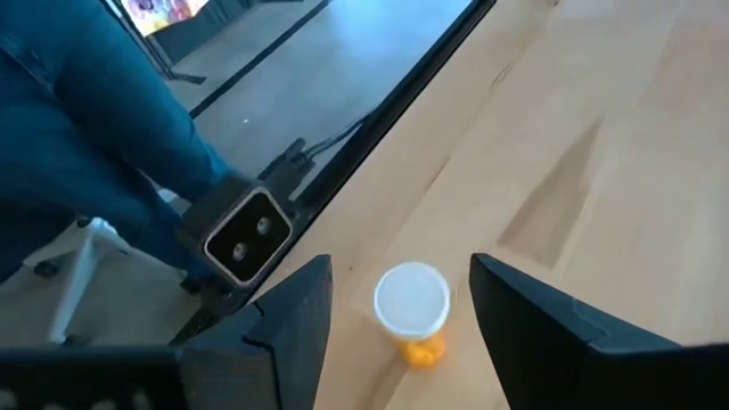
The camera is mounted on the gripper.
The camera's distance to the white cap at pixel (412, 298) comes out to 13.0 centimetres.
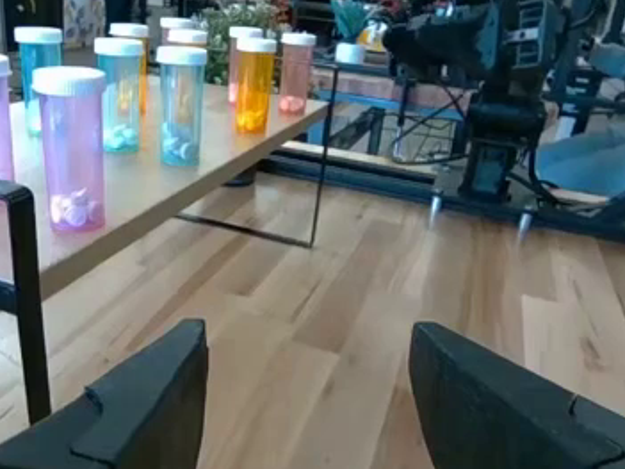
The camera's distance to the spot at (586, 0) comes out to 58.4 centimetres.
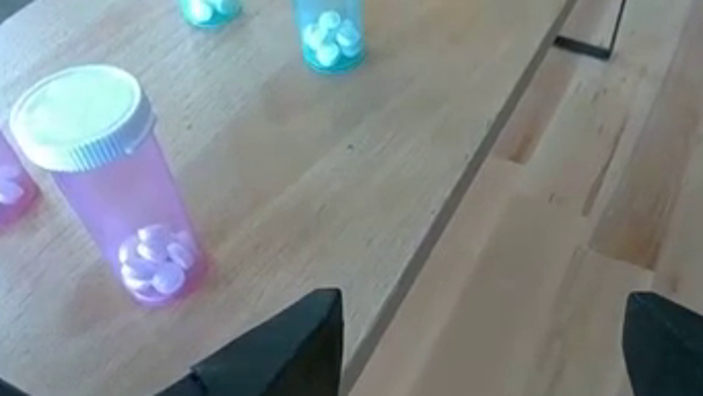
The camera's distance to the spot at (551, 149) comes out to 41.2 centimetres.
